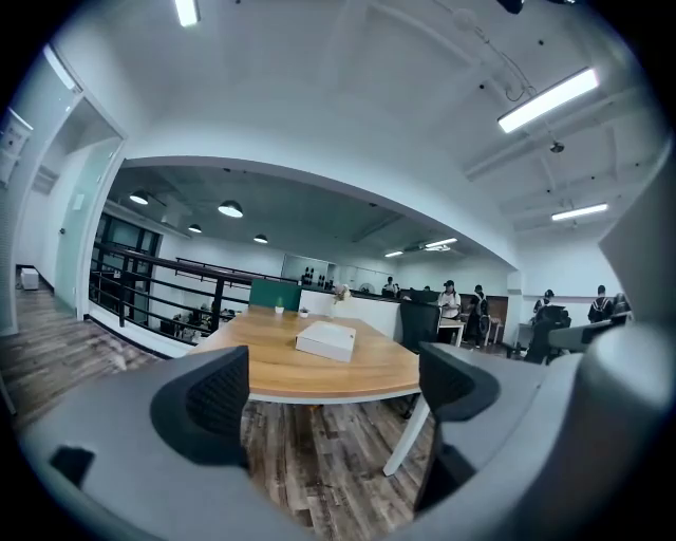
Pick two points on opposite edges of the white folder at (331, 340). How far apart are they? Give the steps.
Actual size ≈ 24.3 cm
Opposite edges: (299, 333), (353, 346)
Size in the image = √((353 − 299)² + (346 − 333)²) = 56 px
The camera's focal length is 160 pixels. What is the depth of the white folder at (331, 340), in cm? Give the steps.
Depth = focal length × actual size / size in the image = 160 × 24.3 / 56 = 69.4 cm
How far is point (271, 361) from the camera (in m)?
0.49
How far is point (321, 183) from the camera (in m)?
1.65
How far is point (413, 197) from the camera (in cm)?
186.3
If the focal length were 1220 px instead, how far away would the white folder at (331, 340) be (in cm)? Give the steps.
Depth = focal length × actual size / size in the image = 1220 × 24.3 / 56 = 529.4 cm
